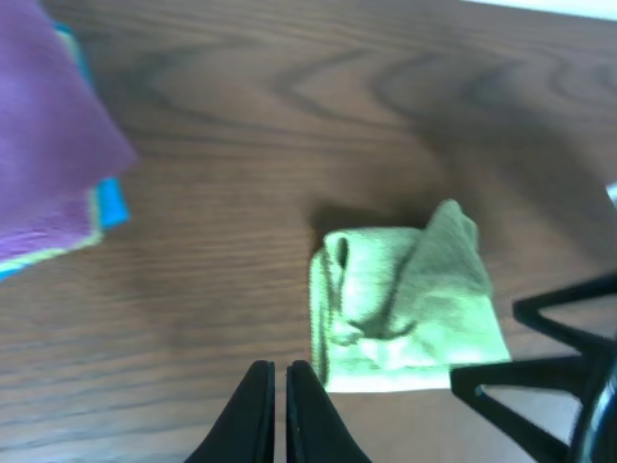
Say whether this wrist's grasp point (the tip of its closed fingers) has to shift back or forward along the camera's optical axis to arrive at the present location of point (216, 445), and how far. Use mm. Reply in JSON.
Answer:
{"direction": "back", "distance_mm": 37}

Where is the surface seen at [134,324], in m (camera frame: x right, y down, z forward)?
(-0.109, 0.058, 0.253)

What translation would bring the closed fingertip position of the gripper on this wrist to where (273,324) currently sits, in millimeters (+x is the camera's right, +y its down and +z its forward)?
(-17, 32, 197)

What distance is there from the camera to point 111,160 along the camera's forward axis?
0.183 m

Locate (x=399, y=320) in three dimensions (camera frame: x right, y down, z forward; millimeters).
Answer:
(59, 59, 279)

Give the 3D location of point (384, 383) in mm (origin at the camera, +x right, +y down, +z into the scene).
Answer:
(52, 105, 291)

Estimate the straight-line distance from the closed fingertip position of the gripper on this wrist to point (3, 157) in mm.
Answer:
137

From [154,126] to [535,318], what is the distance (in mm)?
282

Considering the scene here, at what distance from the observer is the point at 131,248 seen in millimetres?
261

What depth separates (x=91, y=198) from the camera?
0.710 ft

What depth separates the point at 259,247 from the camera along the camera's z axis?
0.298 metres

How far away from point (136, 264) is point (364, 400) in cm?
19.0

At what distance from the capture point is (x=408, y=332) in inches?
10.98

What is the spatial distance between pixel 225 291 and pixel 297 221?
7.6cm

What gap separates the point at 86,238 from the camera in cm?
21.0

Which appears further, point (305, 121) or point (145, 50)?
point (305, 121)

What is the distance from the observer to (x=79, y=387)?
23.4 cm

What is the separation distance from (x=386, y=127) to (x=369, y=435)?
24.8cm

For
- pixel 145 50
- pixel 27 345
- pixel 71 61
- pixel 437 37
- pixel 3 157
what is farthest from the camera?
pixel 437 37

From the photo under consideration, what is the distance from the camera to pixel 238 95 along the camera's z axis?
0.314 meters

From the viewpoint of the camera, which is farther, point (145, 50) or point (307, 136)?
point (307, 136)

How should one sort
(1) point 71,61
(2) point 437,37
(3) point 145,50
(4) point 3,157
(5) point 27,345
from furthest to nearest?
(2) point 437,37, (3) point 145,50, (5) point 27,345, (1) point 71,61, (4) point 3,157

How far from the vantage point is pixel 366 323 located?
27.4 cm

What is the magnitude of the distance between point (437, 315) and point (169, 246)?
0.614 ft

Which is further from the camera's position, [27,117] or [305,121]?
[305,121]

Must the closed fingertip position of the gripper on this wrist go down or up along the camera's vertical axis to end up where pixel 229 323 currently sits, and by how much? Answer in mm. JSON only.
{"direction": "down", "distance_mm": 28}

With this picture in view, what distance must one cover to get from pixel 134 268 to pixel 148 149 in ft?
0.266
